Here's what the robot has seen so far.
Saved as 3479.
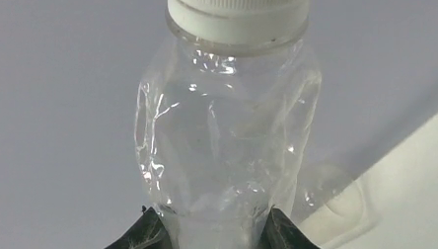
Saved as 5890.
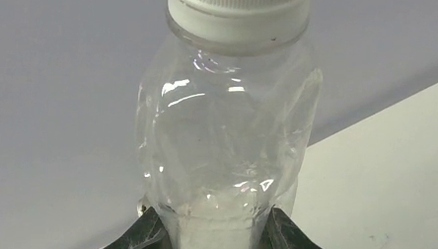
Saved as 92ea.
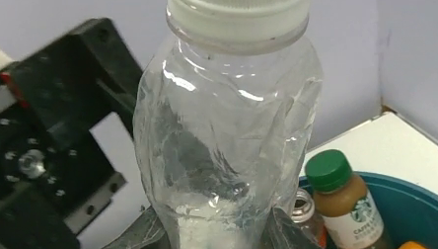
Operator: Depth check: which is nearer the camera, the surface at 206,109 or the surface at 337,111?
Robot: Should be the surface at 206,109.
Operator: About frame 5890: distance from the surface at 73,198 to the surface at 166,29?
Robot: I'd say 30.8 centimetres.
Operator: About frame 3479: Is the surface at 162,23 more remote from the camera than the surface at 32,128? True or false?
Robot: False.
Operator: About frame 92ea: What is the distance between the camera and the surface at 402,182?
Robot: The camera is 39.7 centimetres from the surface at 402,182.
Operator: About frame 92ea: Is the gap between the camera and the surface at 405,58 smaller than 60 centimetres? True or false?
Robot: False.
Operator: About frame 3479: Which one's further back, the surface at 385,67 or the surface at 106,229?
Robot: The surface at 106,229 is more distant.
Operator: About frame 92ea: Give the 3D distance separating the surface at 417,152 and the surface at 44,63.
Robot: Around 73.0 centimetres, point to point.
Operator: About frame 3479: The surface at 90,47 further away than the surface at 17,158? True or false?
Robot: False.
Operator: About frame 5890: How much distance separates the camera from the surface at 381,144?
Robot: The depth is 54.3 centimetres.
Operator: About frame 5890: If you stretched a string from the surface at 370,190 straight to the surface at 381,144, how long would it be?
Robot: 6.7 centimetres
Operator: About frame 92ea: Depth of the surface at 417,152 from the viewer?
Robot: It's 78.4 centimetres away.
